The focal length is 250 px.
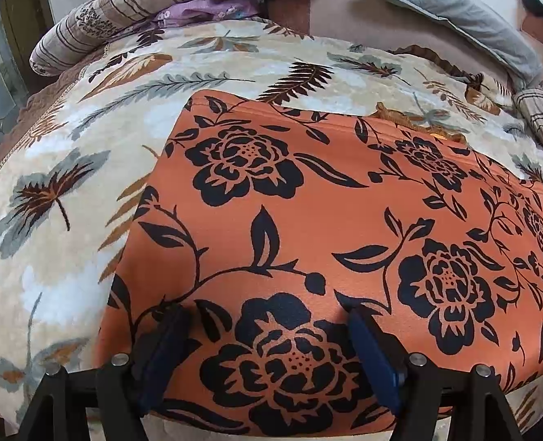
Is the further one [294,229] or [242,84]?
[242,84]

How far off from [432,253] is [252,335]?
11.7 centimetres

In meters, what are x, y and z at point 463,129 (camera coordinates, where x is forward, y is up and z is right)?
(0.297, 0.154, 0.306)

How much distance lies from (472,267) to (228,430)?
17.4 centimetres

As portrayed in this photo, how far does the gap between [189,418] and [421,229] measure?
0.170m

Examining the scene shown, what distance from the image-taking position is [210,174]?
0.152 m

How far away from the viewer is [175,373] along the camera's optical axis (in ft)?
0.305

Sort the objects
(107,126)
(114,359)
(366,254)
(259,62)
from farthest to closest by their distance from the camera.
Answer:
(259,62), (107,126), (366,254), (114,359)

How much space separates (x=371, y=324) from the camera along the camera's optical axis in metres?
0.091

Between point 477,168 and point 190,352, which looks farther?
point 477,168

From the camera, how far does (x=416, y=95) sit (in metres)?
0.327

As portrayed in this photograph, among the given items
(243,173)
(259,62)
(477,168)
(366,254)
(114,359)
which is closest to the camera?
(114,359)

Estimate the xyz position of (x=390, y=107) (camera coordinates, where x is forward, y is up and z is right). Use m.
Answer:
(0.293, 0.158, 0.163)

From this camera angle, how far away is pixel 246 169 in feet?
0.508

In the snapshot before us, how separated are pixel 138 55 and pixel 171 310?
513 millimetres

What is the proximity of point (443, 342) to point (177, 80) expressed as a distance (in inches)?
15.52

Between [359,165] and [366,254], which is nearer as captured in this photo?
[366,254]

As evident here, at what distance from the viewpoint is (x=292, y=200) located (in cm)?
14.5

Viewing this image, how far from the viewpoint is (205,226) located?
13.2 centimetres

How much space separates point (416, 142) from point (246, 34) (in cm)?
41.6

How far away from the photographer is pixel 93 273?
0.134 meters

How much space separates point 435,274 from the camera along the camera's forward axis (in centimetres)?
12.3

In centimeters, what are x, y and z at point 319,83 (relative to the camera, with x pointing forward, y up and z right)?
(30.8, 19.1, 6.6)
